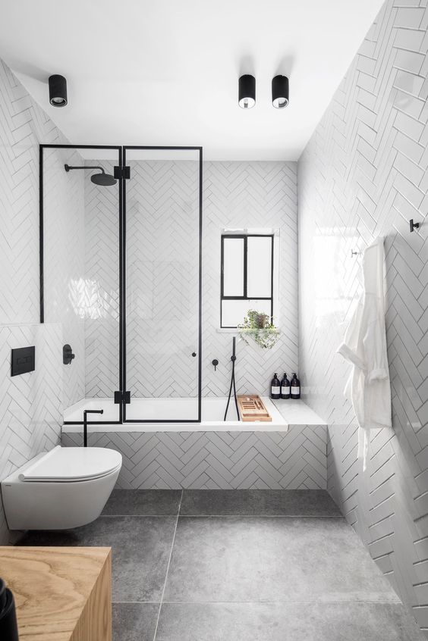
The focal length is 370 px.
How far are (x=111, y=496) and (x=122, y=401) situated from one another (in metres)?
0.66

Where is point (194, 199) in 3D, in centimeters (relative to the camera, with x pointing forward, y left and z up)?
(277, 15, 91)

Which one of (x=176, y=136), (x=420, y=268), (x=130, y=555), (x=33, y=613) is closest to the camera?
(x=33, y=613)

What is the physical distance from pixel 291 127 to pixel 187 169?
0.90 meters

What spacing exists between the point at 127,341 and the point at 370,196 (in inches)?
72.8

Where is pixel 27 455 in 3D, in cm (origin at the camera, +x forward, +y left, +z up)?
(226, 114, -83)

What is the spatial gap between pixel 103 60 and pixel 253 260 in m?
2.04

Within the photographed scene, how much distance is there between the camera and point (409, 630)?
59.2 inches

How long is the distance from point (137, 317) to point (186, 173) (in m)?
1.14

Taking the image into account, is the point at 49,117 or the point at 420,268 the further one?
the point at 49,117

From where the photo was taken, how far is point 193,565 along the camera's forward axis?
1.91 meters

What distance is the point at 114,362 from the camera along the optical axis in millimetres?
2754

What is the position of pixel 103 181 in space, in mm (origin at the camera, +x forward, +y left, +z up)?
(2695, 808, 1019)

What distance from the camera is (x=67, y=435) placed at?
106 inches

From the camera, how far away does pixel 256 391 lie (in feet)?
11.6

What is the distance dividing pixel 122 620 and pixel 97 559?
80cm

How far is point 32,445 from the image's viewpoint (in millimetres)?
2312

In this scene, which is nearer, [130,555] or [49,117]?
[130,555]

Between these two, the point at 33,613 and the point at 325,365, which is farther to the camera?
the point at 325,365

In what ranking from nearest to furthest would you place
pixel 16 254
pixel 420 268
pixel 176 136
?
pixel 420 268 < pixel 16 254 < pixel 176 136

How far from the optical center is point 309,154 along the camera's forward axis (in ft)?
10.2

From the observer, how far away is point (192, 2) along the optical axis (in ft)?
5.77

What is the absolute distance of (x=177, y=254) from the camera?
9.09 ft
